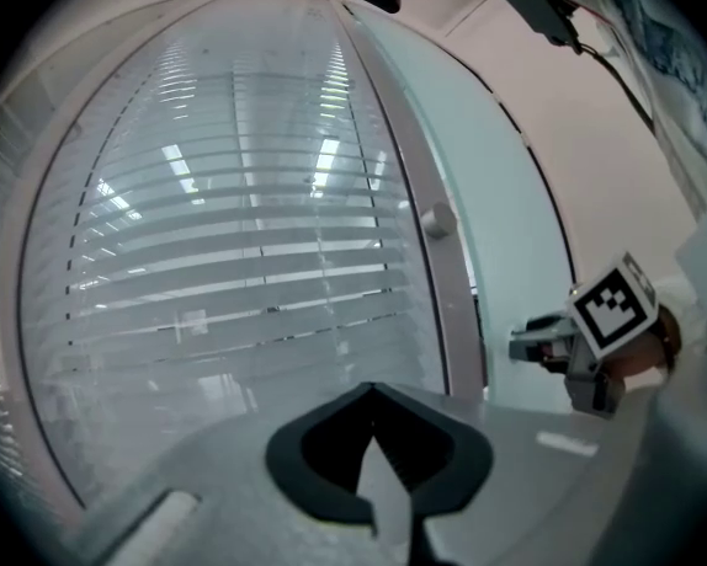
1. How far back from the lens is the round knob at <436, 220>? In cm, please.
About 15.5 cm from the camera.
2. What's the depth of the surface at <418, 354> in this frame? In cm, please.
About 15.3 cm from the camera.
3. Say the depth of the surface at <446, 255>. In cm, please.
The camera is 16.4 cm from the surface at <446, 255>.
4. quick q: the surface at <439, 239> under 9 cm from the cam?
no
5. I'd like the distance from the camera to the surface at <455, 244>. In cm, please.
Estimated at 16.8 cm.
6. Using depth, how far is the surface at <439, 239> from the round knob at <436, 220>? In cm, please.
Somewhere around 1.8 cm.
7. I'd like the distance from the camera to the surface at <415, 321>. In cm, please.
I'd estimate 15.7 cm.
